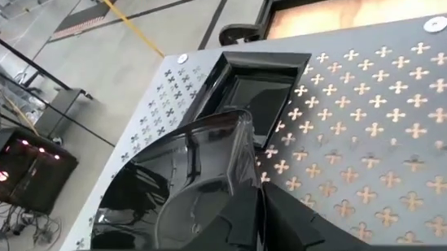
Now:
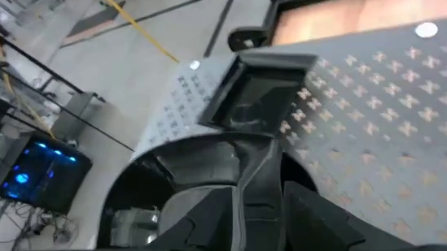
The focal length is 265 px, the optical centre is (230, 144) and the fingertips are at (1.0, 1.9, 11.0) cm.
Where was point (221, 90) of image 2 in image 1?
[208, 88]
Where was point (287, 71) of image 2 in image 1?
[277, 72]
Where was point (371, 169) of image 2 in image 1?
[376, 175]
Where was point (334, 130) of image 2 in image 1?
[333, 130]
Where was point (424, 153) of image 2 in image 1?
[436, 158]
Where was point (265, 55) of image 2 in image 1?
[255, 54]
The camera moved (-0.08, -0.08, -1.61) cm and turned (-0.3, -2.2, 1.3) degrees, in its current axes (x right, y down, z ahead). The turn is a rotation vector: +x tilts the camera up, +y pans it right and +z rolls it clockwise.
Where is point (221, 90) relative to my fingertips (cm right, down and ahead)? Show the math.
Same point in image 1: (208, 88)
Lens distortion: small
Corrected for the turn = (208, 88) rotated by (0.3, 2.2, -1.3) degrees = (217, 87)
Parallax in x = 217 - 221 = -4 px, too small to triangulate
Depth by eye ≈ 19.2 cm
Right of the camera = (x - centre x) × depth / focal length = (221 - 230) × 19.2 / 265 = -0.7 cm
Down from the camera = (y - centre y) × depth / focal length = (90 - 144) × 19.2 / 265 = -3.9 cm
Offset = (right, down, depth) - fingertips = (-0.7, -3.9, 19.2) - (1.0, 1.9, 11.0) = (-1.7, -5.8, 8.2) cm
If I closed now, would that point be between the fingertips? no
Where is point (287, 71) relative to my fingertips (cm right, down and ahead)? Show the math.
Same point in image 1: (277, 72)
Lens distortion: small
Corrected for the turn = (277, 72) rotated by (0.3, 2.2, -1.3) degrees = (286, 69)
Parallax in y = 69 - 71 = -2 px, too small to triangulate
Depth by eye ≈ 17.2 cm
Right of the camera = (x - centre x) × depth / focal length = (287 - 230) × 17.2 / 265 = 3.7 cm
Down from the camera = (y - centre y) × depth / focal length = (71 - 144) × 17.2 / 265 = -4.7 cm
Offset = (right, down, depth) - fingertips = (3.7, -4.7, 17.2) - (1.0, 1.9, 11.0) = (2.7, -6.6, 6.2) cm
If I closed now, would that point be between the fingertips? no
